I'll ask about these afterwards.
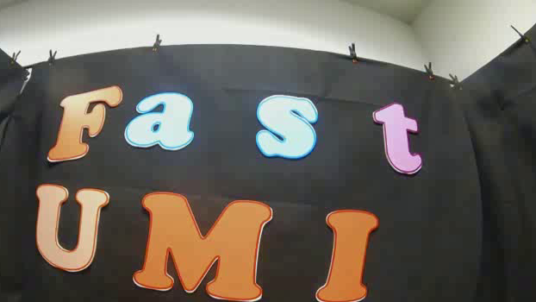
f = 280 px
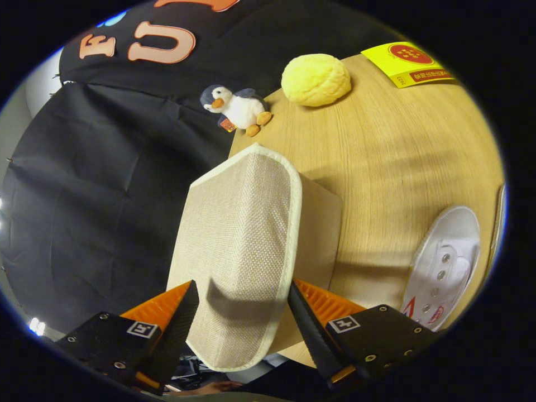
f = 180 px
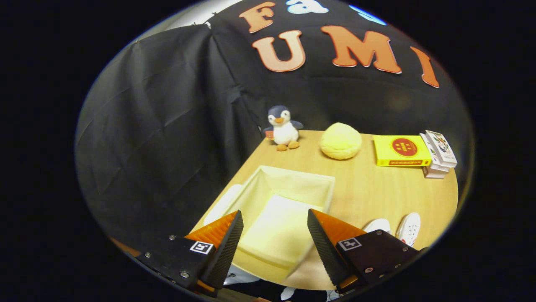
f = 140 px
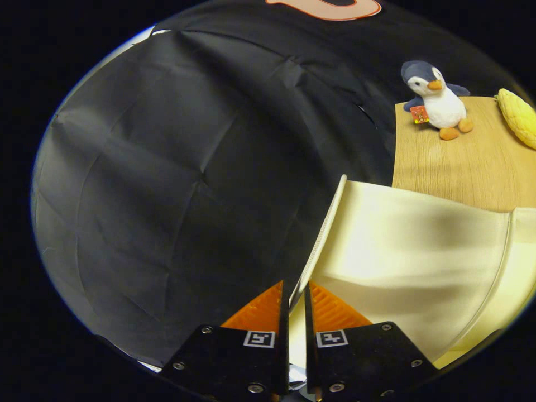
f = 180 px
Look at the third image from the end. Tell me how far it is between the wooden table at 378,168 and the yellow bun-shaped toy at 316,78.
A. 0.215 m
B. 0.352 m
A

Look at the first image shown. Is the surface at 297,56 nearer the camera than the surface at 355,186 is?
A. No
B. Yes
A

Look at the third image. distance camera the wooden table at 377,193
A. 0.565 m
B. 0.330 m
B

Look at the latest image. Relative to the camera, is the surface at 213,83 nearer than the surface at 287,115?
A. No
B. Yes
B

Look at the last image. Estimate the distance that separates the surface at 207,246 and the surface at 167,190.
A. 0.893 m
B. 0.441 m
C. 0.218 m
C

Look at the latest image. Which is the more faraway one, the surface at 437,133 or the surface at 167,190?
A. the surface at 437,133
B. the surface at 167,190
B

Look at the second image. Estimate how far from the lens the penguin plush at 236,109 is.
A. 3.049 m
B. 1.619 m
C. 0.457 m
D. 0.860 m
C

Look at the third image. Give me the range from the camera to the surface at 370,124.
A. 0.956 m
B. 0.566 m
B

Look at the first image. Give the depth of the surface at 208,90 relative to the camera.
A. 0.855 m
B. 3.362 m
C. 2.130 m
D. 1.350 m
A

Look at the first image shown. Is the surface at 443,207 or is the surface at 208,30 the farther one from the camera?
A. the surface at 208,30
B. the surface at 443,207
A

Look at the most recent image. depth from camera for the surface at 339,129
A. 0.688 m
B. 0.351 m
A

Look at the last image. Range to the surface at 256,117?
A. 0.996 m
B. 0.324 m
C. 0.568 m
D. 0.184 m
C

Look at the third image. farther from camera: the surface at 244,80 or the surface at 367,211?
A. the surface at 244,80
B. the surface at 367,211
A

